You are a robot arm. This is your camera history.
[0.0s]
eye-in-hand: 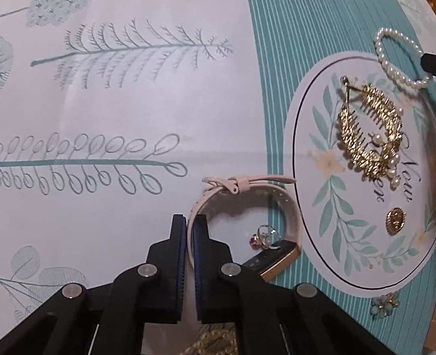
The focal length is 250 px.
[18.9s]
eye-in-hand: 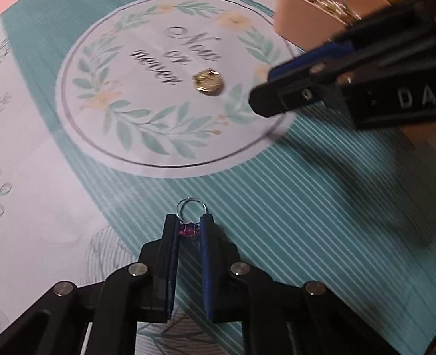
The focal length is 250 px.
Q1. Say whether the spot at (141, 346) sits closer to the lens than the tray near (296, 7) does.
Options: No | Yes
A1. Yes

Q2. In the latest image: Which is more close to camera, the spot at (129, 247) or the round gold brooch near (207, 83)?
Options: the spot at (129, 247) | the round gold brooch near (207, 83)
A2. the spot at (129, 247)

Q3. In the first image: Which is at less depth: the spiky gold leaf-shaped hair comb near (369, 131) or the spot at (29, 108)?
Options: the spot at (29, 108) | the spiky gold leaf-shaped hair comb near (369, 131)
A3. the spot at (29, 108)

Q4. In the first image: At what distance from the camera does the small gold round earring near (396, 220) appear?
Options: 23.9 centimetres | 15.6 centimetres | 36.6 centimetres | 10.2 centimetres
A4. 15.6 centimetres

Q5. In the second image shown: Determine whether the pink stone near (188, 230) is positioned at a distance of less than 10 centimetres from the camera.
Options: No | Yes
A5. No

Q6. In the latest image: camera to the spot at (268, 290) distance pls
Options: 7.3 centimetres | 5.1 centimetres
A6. 7.3 centimetres

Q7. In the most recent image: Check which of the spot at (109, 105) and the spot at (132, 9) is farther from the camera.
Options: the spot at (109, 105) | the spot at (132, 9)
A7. the spot at (132, 9)

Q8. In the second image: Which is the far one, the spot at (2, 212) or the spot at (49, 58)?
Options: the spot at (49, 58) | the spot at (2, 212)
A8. the spot at (49, 58)

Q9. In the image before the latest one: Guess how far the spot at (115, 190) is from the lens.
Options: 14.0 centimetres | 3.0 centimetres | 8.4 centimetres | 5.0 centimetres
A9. 14.0 centimetres

